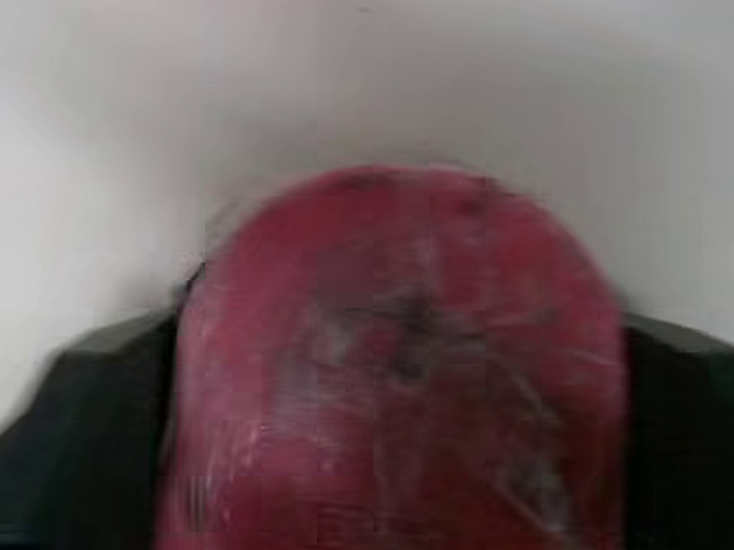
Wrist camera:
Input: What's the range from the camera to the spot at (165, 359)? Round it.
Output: 9cm.
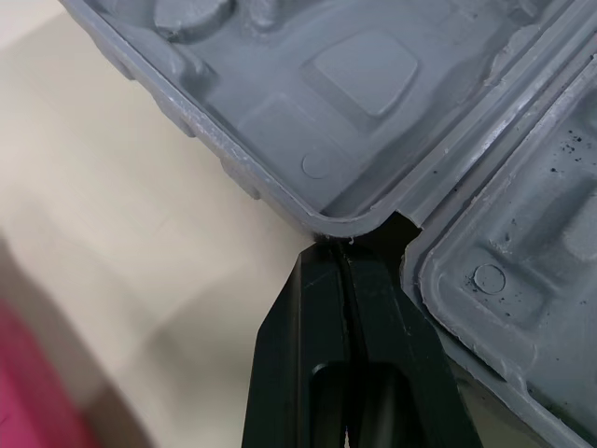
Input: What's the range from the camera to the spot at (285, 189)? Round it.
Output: 8cm.
